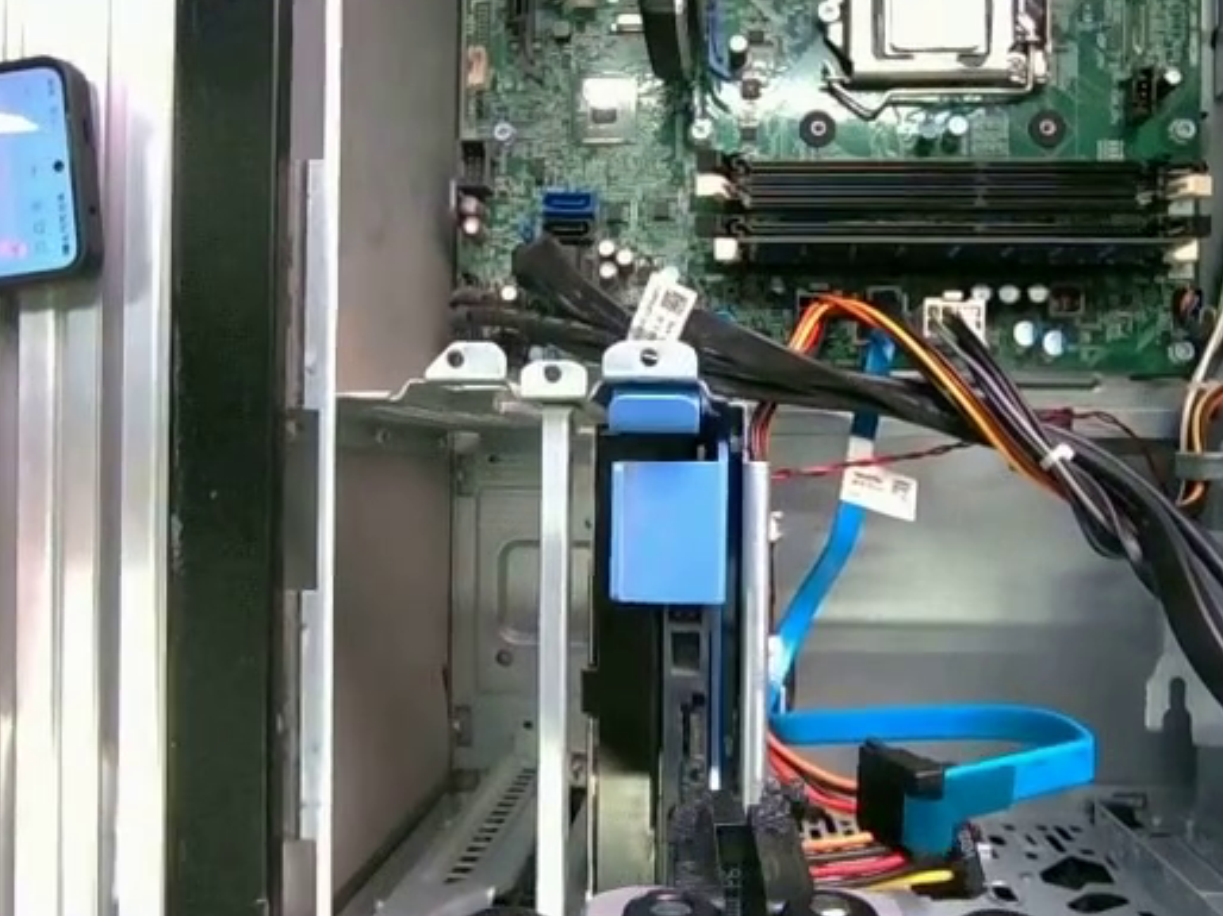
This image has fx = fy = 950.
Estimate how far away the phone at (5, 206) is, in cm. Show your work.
Real size ≈ 7.8 cm
Edges: (0, 64), (9, 285)
Apparent size = √((9 − 0)² + (285 − 64)²) = 221 px
Distance from the camera = focal length × real size / apparent size = 950 × 7.8 / 221 = 33.5 cm
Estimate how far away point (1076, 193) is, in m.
0.30
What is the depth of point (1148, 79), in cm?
29.6
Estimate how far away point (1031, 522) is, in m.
0.32
